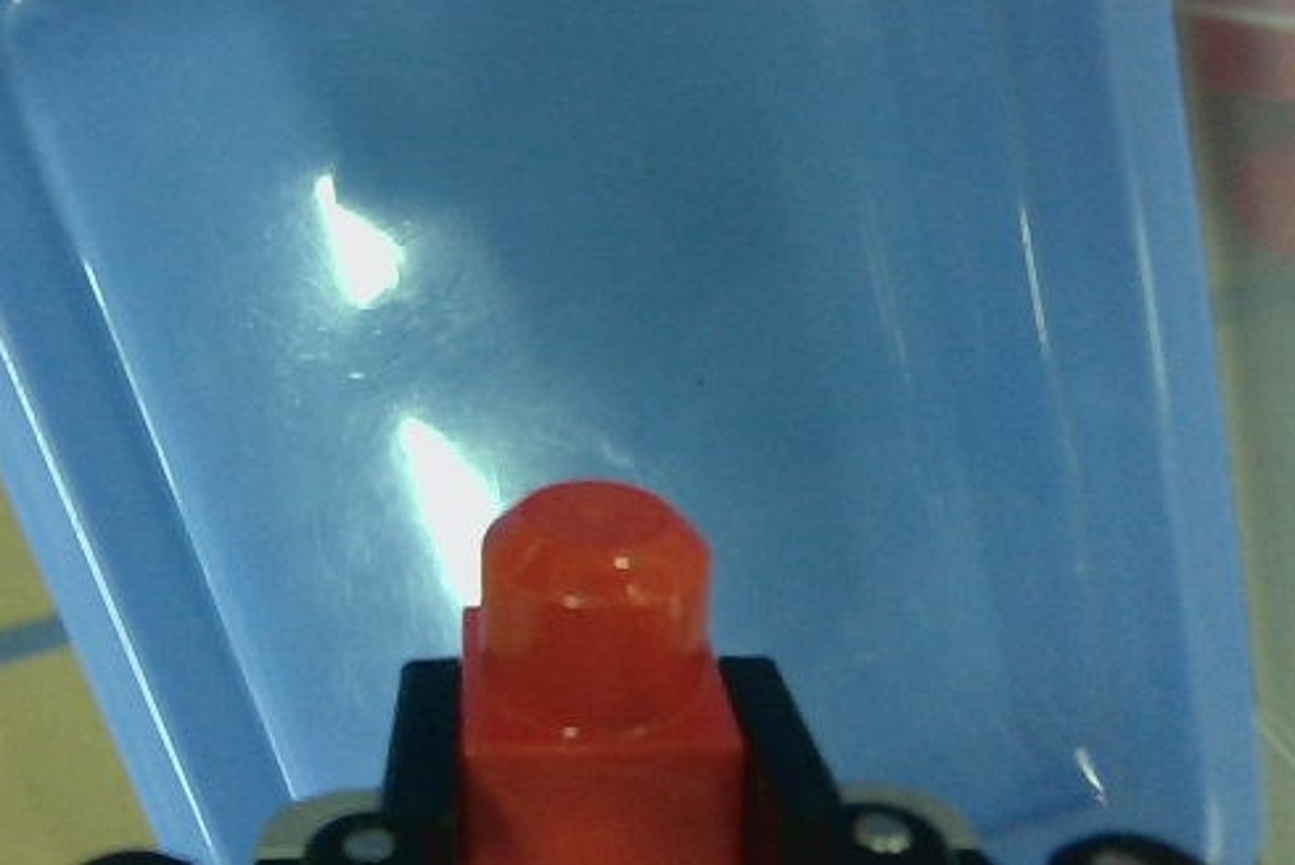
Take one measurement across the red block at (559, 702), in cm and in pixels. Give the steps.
True span ≈ 3.0 cm
Edges: (458, 702), (730, 702)
Apparent span = 730 - 458 = 272 px
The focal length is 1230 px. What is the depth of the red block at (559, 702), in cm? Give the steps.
Distance from the camera = focal length × true span / apparent span = 1230 × 3.0 / 272 = 13.6 cm
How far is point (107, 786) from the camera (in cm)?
32.0
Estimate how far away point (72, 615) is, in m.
0.276
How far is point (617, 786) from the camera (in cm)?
12.9
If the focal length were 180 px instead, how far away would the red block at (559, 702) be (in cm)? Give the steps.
Distance from the camera = focal length × true span / apparent span = 180 × 3.0 / 272 = 2.0 cm
